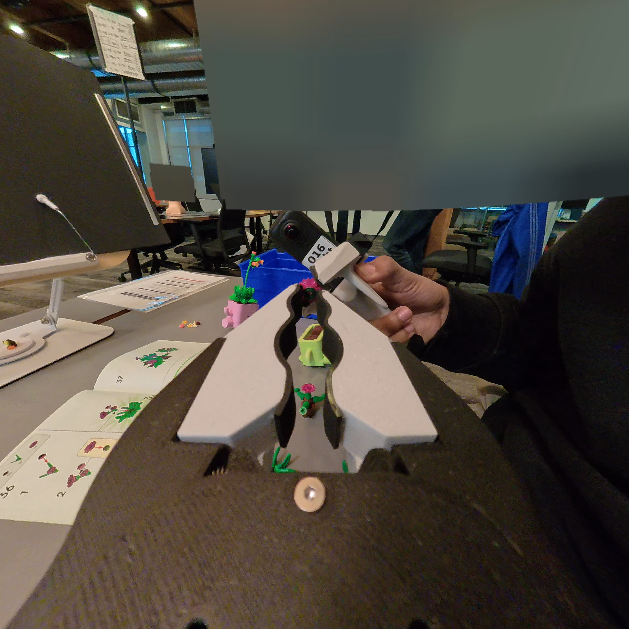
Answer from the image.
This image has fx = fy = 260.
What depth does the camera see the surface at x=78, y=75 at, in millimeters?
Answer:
412 millimeters
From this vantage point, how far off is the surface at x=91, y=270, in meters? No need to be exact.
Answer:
0.39 meters
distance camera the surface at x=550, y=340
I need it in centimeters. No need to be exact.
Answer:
28 centimeters
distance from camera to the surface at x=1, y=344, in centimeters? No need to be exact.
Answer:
39 centimeters
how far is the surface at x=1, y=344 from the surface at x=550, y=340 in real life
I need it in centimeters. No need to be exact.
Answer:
73 centimeters
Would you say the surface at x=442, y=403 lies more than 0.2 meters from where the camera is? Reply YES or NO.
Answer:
NO
